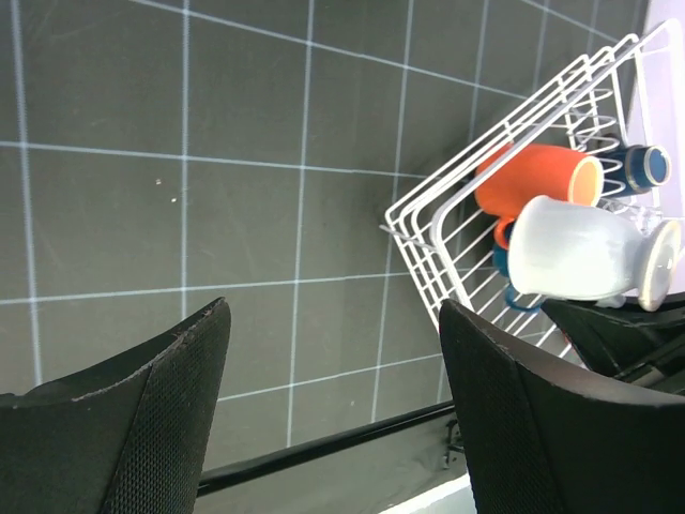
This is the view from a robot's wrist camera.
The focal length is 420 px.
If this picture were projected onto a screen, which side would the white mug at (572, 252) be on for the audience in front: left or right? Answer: Right
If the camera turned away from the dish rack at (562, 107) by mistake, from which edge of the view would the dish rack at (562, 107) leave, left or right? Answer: Right
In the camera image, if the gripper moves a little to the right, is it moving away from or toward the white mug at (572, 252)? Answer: Toward
